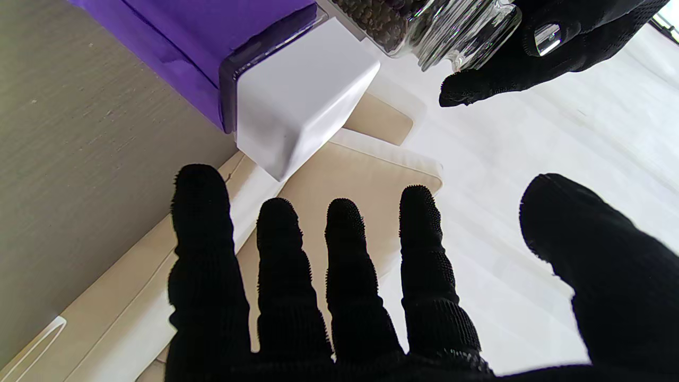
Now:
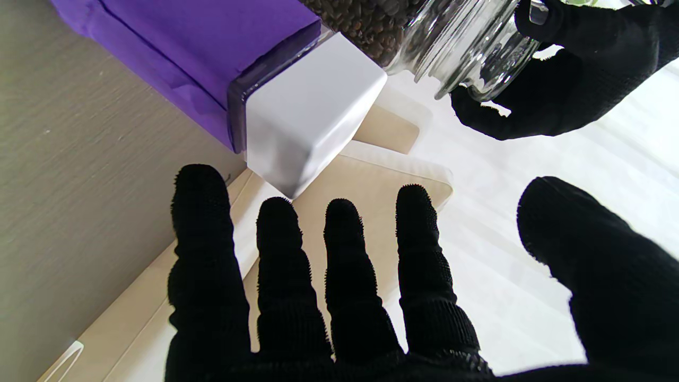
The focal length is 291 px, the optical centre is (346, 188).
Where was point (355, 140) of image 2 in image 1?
[348, 129]
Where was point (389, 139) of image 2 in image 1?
[383, 129]
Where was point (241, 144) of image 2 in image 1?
[232, 124]
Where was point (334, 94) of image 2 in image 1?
[326, 78]
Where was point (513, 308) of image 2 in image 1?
[493, 300]
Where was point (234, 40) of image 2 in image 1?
[228, 17]
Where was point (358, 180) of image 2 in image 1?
[349, 169]
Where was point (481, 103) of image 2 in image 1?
moved
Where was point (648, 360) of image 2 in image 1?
on the gripper
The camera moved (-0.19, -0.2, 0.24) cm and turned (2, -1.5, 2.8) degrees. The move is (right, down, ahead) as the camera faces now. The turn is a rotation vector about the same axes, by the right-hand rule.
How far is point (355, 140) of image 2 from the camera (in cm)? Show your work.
Same point in image 1: (348, 129)
Lens distortion: small
Corrected for the turn = (348, 129) rotated by (-2, 1.5, -2.8) degrees = (353, 139)
Shift in x = 353 - 355 = -2 px, too small to triangulate
Depth by eye ≈ 49.7 cm
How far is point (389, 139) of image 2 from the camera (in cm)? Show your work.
Same point in image 1: (383, 129)
Lens distortion: small
Corrected for the turn = (383, 129) rotated by (-2, 1.5, -2.8) degrees = (388, 137)
Shift in y = 137 - 139 = -2 px, too small to triangulate
Depth by eye ≈ 50.1 cm
